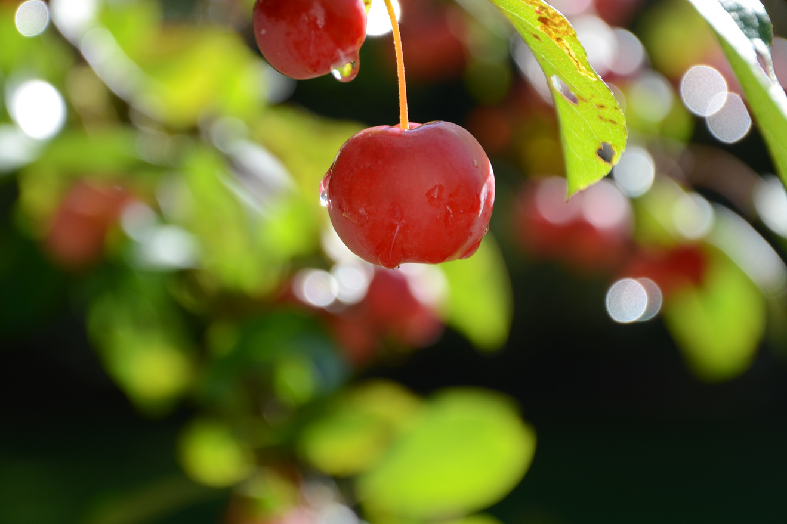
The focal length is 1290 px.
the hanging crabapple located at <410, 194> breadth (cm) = 2.2
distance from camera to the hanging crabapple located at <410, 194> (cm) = 16.7
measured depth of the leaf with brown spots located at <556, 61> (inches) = 6.3
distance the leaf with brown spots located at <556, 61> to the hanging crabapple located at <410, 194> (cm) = 2.5
